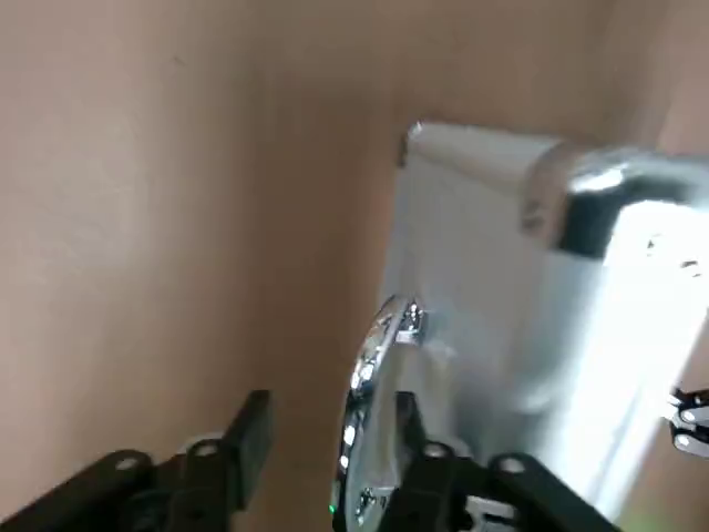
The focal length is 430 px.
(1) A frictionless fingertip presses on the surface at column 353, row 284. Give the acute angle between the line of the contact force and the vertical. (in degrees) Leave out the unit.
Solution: 0
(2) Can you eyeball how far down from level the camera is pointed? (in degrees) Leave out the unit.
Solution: 69
